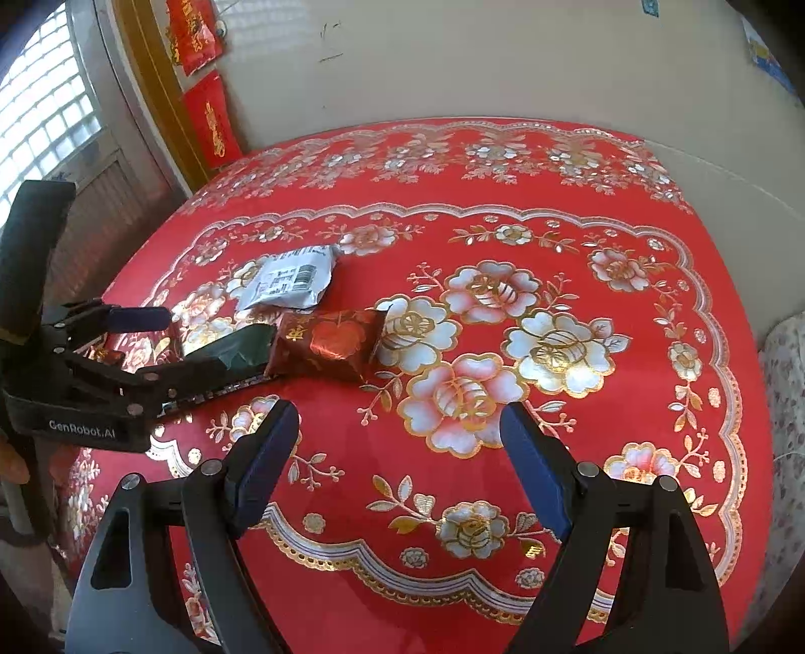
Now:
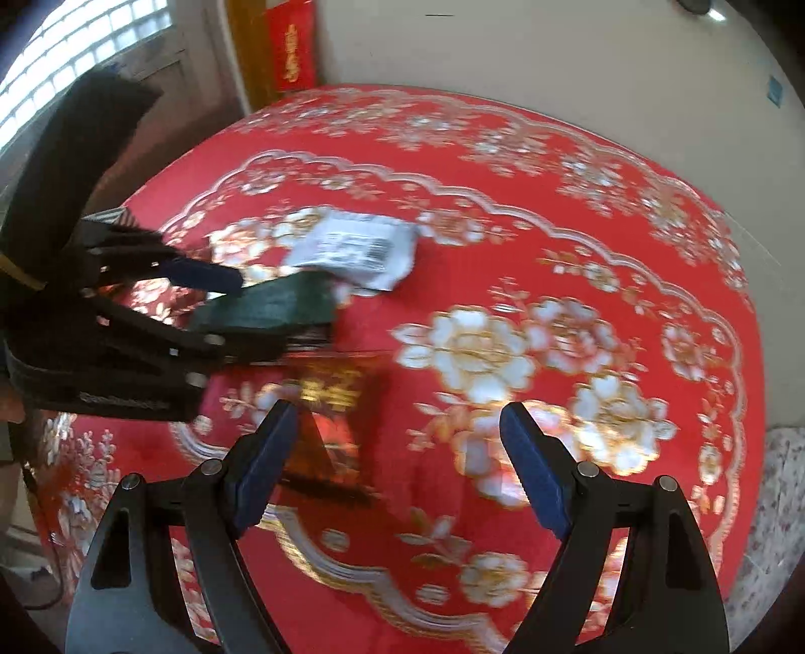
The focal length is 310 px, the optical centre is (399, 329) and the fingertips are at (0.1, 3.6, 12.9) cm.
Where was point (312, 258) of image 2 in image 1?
[255, 299]
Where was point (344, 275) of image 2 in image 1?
[283, 303]
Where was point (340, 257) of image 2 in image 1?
[276, 289]
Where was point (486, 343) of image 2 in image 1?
[410, 321]
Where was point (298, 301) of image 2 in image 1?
[252, 335]
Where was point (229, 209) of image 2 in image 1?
[187, 281]
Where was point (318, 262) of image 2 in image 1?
[260, 300]
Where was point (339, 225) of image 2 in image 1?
[273, 266]
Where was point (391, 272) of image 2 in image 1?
[316, 289]
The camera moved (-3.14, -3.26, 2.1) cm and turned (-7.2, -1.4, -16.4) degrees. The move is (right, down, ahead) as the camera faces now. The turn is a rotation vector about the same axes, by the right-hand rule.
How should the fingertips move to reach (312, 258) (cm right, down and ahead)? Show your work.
Match in image 1: (255, 299)
Lens distortion: too large to triangulate
Depth ≈ 18.5 cm
Right of the camera ≈ -5.4 cm
Down from the camera ≈ -4.4 cm
Offset = (right, down, depth) − fingertips = (-5.4, -4.4, 18.5) − (0.1, 3.6, 12.9) = (-5.5, -8.0, 5.6) cm
Between the fingers? no
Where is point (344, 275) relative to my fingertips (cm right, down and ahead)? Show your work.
Match in image 1: (283, 303)
Lens distortion: small
Corrected for the turn = (283, 303) rotated by (7.2, 1.4, 16.4) degrees = (306, 233)
Disparity in y = 233 − 275 = -42 px
Pixels from centre = 233 − 329 = -96 px
Depth = (focal length × move down − pixels from centre × move ahead) ÷ disparity = (310 × (-3.26) − (-96) × 2.1) ÷ (-42) = (-1010.6 − (-201.6)) ÷ (-42) = -809 ÷ (-42) = 19.3 cm
Right of the camera = (x − centre x) × depth ÷ focal length = (344 − 399) × 19.3 ÷ 310 = -3.4 cm
Down from the camera = (y − centre y) × depth ÷ focal length = (275 − 329) × 19.3 ÷ 310 = -3.4 cm
Offset = (right, down, depth) − fingertips = (-3.4, -3.4, 19.3) − (0.1, 3.6, 12.9) = (-3.5, -7.0, 6.4) cm
Between the fingers? no
